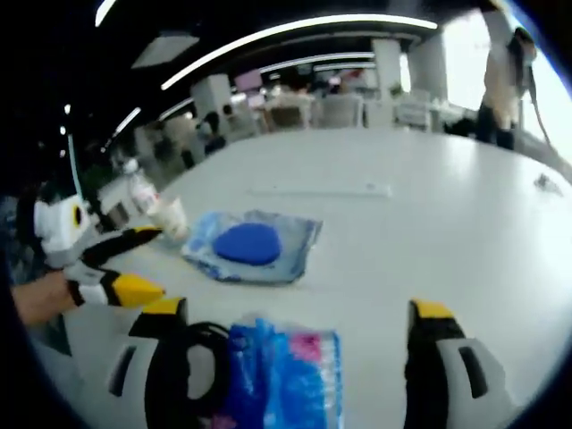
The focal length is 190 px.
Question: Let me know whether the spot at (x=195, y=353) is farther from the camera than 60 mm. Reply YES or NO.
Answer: YES

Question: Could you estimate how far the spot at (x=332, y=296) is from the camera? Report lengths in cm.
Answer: 19 cm

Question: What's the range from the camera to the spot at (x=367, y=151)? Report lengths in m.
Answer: 0.51 m

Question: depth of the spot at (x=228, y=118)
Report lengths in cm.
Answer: 233 cm

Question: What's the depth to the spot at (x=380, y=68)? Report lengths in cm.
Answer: 338 cm

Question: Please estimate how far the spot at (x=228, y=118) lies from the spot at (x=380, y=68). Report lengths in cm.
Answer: 414 cm

